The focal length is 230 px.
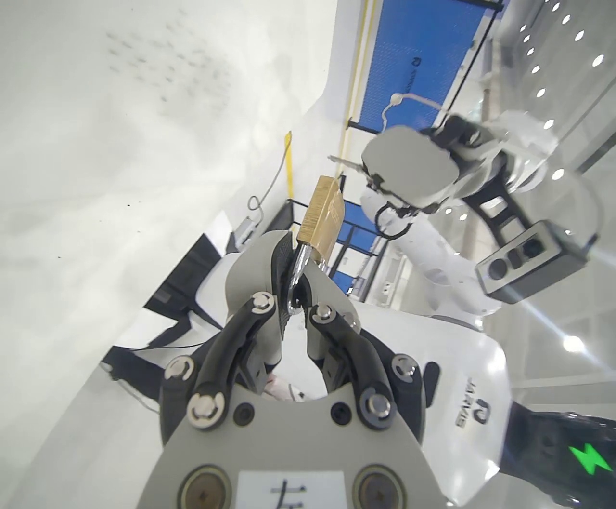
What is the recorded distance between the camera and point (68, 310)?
0.210 metres

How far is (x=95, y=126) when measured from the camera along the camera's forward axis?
6.59 inches

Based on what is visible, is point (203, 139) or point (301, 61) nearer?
point (203, 139)

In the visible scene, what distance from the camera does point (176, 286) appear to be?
0.853 m

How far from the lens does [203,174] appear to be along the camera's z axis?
0.999 ft

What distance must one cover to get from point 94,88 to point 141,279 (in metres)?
0.207

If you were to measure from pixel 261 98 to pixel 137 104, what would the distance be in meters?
0.202

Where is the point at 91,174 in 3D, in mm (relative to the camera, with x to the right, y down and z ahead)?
(-172, -67, 181)

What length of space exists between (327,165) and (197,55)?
3508 mm

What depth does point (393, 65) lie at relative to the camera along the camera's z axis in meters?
2.549

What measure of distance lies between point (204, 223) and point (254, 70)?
227mm

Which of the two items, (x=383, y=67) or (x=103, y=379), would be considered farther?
(x=383, y=67)

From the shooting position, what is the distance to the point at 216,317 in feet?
1.607

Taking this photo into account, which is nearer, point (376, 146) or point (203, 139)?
point (376, 146)

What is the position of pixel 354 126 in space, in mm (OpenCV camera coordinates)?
(828, -1933, 3400)

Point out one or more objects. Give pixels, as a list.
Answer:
- thin silver key [346, 164]
- brass padlock [324, 219]

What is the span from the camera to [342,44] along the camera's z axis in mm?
2108

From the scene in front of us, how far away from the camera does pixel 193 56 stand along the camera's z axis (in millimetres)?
212
